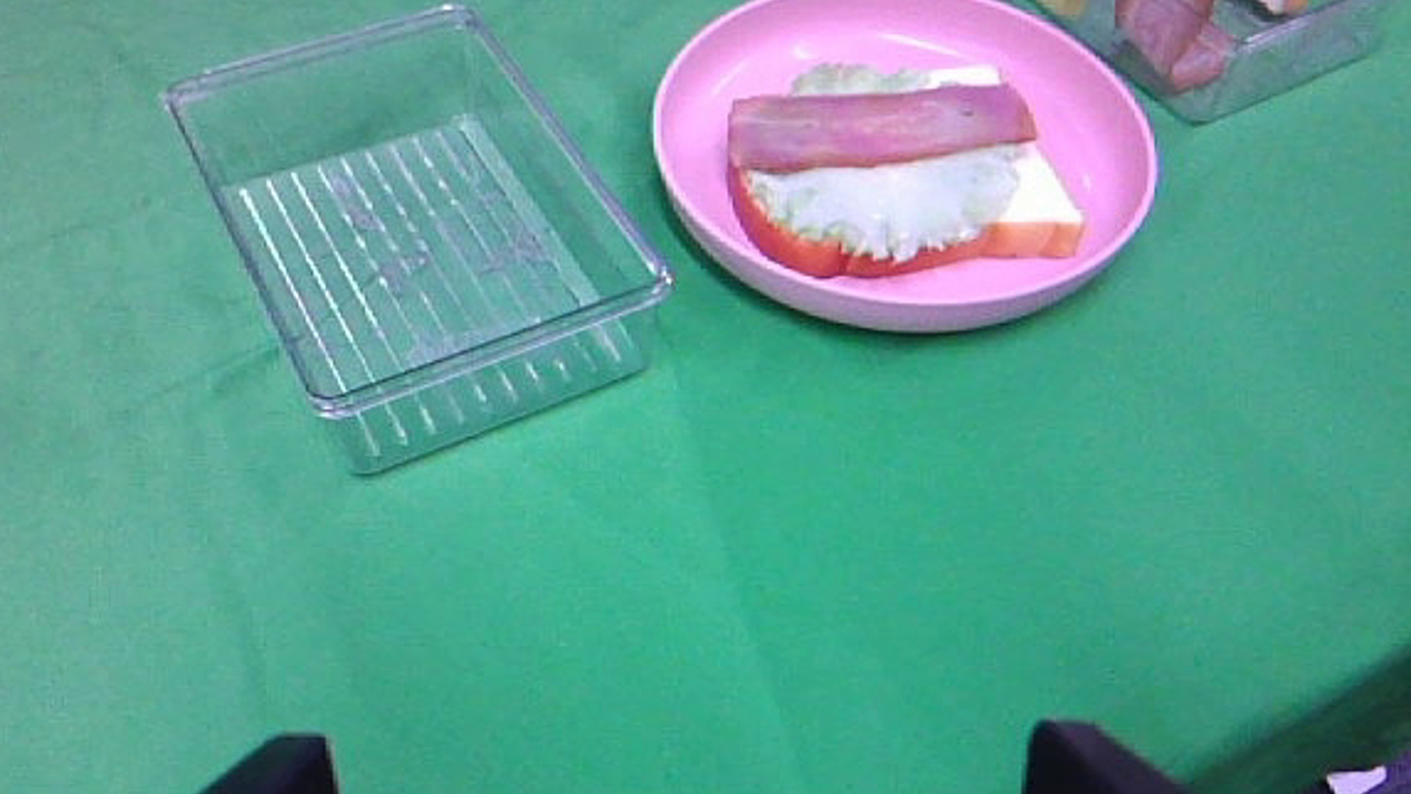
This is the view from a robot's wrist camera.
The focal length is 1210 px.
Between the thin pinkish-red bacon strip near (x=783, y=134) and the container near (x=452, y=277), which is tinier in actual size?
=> the thin pinkish-red bacon strip
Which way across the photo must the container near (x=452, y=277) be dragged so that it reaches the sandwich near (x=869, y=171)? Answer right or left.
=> right
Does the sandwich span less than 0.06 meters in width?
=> nope
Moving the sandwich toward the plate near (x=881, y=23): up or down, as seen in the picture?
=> up
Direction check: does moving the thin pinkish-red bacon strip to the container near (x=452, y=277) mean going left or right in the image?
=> left
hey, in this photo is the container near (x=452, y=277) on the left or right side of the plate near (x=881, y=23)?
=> left
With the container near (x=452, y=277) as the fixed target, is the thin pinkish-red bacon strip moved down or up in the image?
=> down
